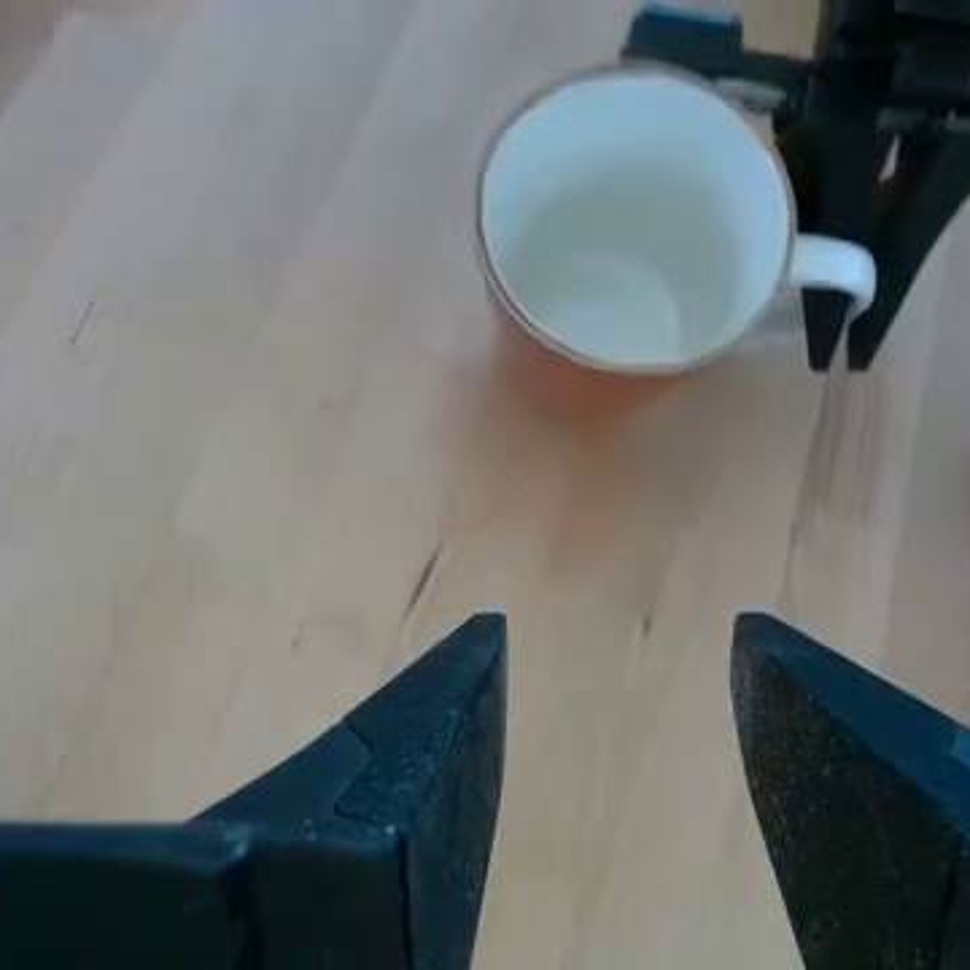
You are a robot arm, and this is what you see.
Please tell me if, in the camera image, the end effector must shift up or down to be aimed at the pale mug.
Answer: up
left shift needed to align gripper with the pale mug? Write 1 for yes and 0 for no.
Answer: 0
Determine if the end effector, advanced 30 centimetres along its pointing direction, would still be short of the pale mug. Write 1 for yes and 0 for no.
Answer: 0
